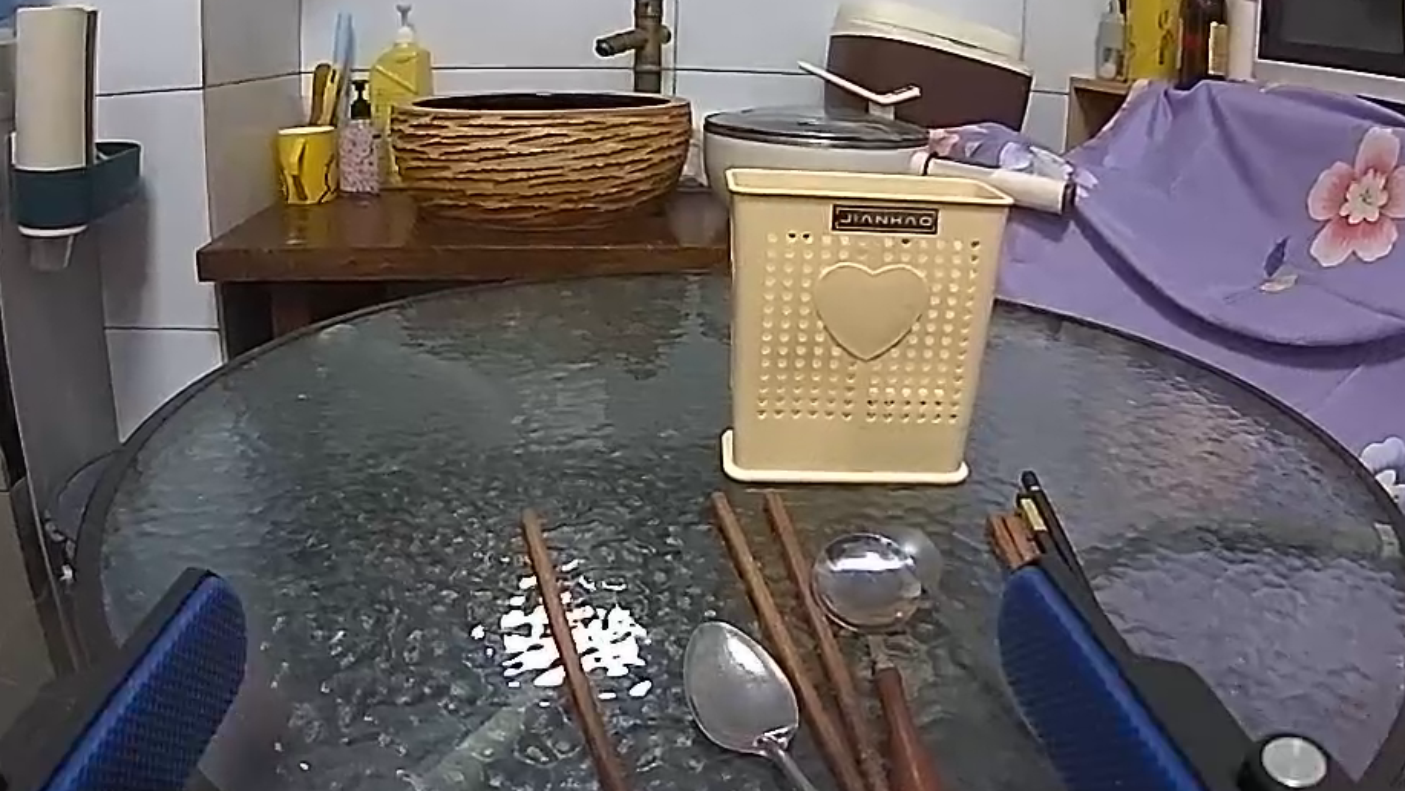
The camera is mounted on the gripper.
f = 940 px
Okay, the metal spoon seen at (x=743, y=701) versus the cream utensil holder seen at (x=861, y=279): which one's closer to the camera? The metal spoon
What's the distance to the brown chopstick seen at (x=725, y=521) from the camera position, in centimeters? Around 44.4 centimeters
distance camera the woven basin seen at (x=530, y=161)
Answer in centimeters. Around 105.7 centimeters
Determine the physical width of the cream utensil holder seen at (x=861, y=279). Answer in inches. Around 5.3 inches
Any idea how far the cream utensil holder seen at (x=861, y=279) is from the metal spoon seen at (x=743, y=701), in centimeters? Around 23.0 centimeters
